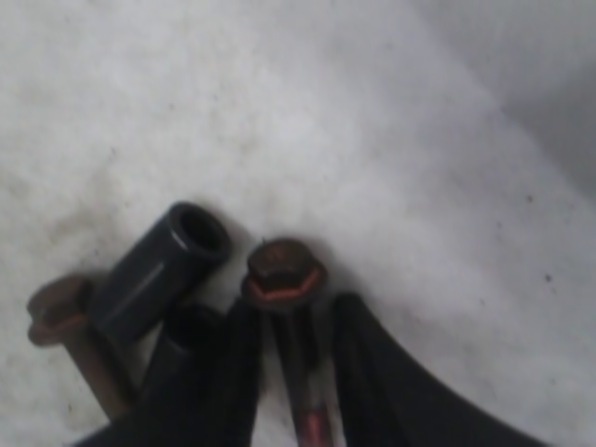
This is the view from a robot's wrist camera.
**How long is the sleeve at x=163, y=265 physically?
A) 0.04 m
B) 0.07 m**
A

